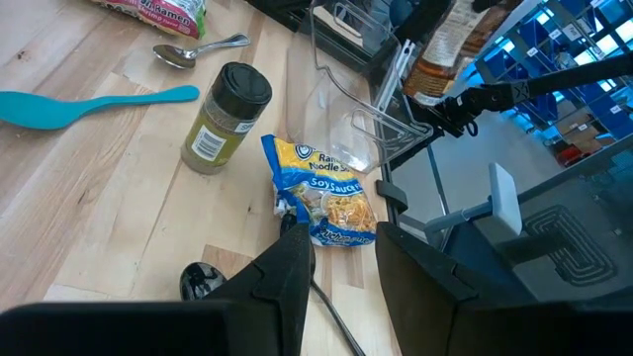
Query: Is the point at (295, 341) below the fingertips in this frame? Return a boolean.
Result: True.
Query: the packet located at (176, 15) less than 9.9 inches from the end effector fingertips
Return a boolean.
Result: False
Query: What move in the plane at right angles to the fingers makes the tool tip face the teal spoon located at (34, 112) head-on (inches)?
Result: Lining the jaws up with the teal spoon located at (34, 112) requires a translation of 9.0 inches left and 0.9 inches up.
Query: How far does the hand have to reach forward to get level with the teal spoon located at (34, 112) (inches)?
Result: Projected onto the approach axis, the distance from the fingertips to the teal spoon located at (34, 112) comes to 5.8 inches.
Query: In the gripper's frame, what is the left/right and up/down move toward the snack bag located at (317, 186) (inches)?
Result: To center the snack bag located at (317, 186) on the tool axis, the gripper moves 0.5 inches left and 2.5 inches down.
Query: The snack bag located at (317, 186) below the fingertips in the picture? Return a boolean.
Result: False.
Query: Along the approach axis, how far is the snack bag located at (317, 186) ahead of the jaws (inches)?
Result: In the gripper's forward direction, the gap from the tips to the snack bag located at (317, 186) measures 8.4 inches.
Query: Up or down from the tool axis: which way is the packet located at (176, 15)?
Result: For pointing at the packet located at (176, 15), the required vertical shift in the end effector's frame is up.
